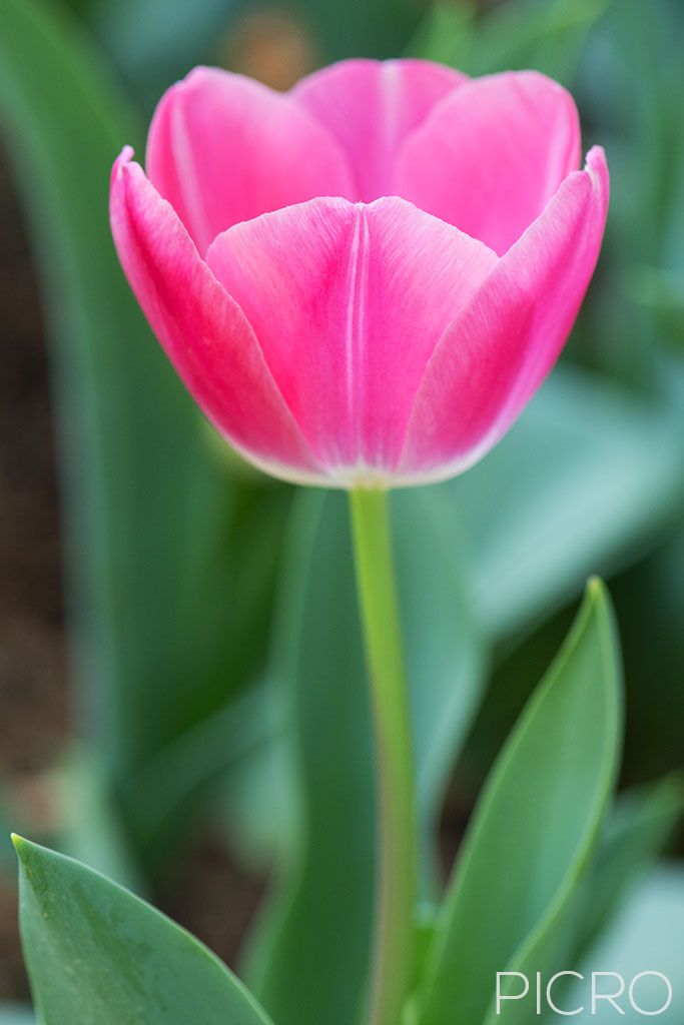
- With the gripper opened to 10 centimeters, will the flower bud shape fit between the fingers? True or false?
= true
- What's the depth to the outer petal located at <200, 327>? In cm, please. Round it. Digits only.
= 27
